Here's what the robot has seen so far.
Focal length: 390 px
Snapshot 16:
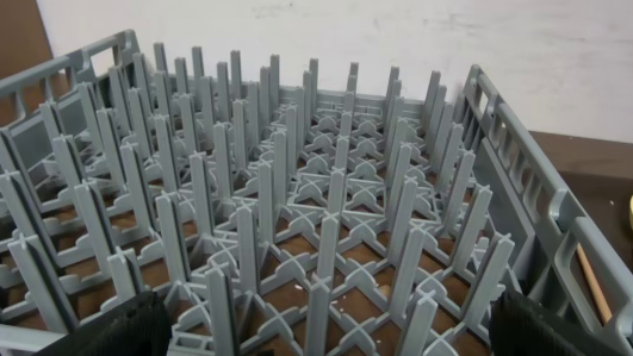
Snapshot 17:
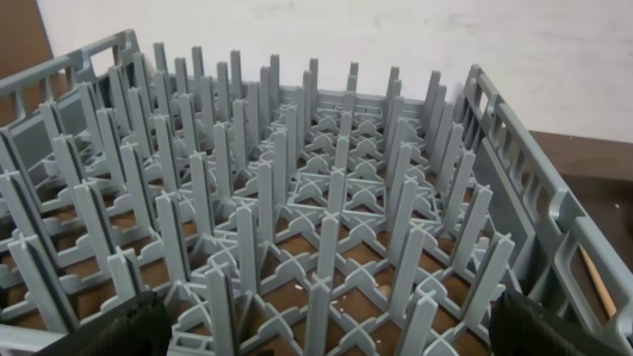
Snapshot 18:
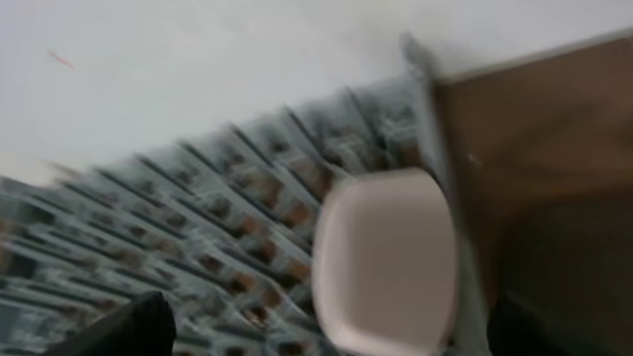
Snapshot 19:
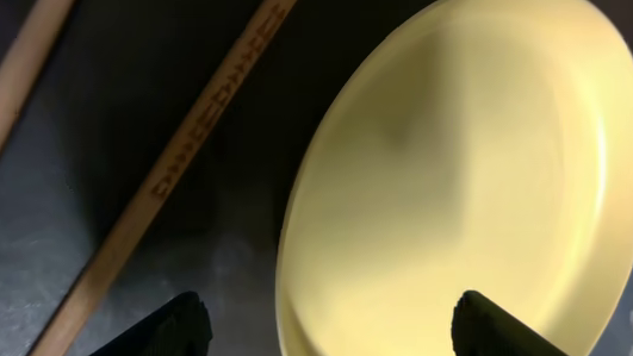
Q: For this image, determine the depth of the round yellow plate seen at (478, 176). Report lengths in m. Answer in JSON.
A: {"result_m": 0.15}
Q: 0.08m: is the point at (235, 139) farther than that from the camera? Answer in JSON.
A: {"result": true}
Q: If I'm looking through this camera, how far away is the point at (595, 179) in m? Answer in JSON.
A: {"result_m": 0.18}
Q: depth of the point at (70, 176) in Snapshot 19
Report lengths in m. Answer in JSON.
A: {"result_m": 0.10}
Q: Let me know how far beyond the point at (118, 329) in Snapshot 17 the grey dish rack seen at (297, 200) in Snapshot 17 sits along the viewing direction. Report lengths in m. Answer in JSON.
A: {"result_m": 0.30}
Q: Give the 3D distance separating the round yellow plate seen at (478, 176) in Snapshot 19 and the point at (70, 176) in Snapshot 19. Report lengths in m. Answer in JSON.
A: {"result_m": 0.14}
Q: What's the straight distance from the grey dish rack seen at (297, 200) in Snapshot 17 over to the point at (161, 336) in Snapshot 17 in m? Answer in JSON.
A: {"result_m": 0.28}
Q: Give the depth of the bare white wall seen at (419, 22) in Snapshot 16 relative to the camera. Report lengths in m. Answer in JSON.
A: {"result_m": 0.53}
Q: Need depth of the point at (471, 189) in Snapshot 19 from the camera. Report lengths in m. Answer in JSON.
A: {"result_m": 0.15}
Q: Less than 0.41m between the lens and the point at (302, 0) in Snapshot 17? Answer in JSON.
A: {"result": false}
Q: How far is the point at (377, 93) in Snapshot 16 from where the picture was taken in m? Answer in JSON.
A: {"result_m": 0.59}
